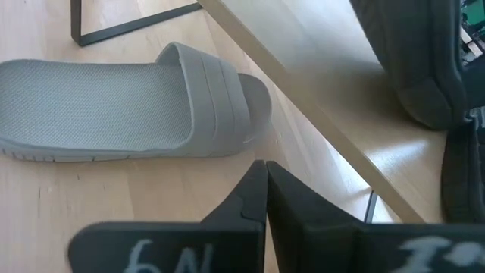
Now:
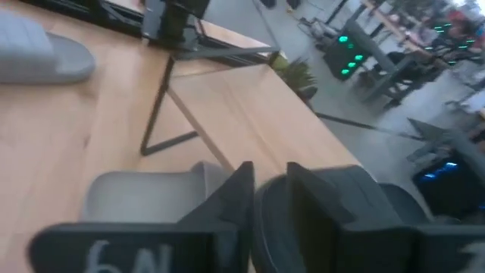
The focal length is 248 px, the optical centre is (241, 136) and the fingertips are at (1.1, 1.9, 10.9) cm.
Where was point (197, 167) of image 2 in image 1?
[166, 55]
